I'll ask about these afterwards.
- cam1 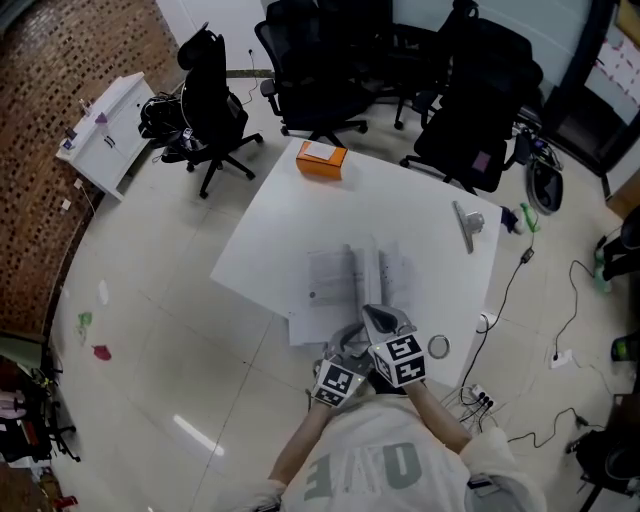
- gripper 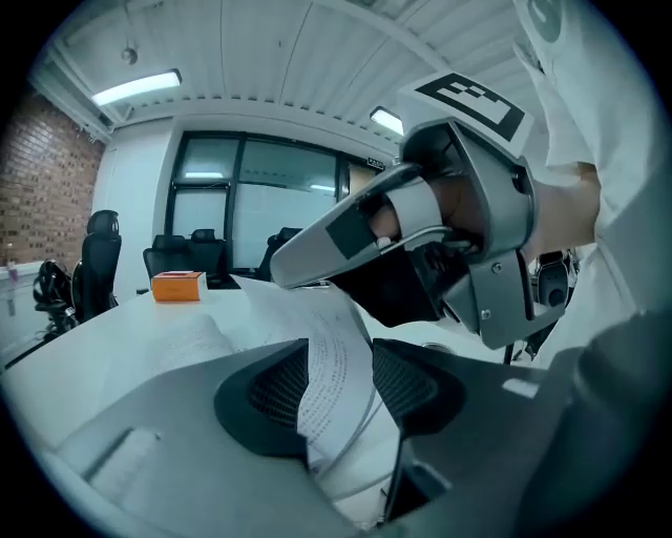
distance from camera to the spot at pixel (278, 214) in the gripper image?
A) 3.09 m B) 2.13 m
B
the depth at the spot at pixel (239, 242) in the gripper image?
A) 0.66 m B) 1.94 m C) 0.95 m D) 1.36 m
B
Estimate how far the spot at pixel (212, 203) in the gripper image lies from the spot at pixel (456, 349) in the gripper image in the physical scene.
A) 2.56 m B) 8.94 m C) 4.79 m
A
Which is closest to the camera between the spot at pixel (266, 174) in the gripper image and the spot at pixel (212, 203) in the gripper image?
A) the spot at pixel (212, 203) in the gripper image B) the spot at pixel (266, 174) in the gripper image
A
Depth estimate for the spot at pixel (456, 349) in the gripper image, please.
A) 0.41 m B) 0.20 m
B
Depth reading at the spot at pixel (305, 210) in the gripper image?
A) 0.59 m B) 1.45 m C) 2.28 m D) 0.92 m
C
